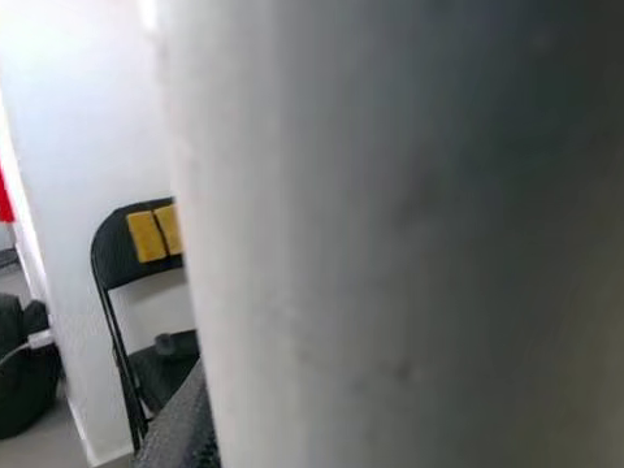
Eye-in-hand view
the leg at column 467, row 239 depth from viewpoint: 1.8 inches
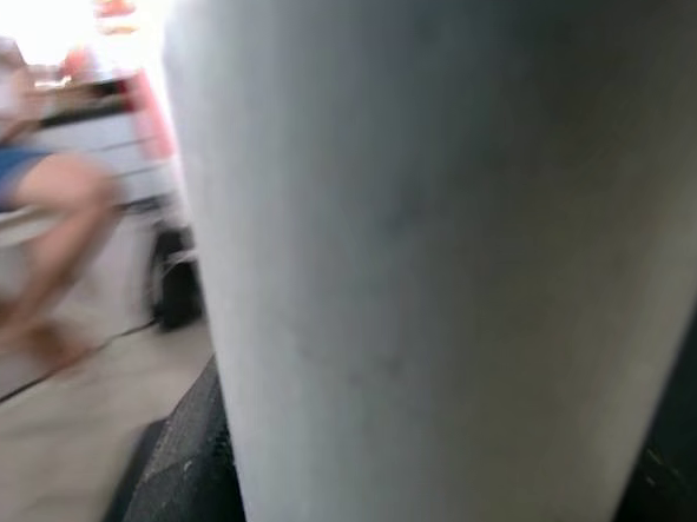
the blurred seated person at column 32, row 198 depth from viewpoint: 36.6 inches
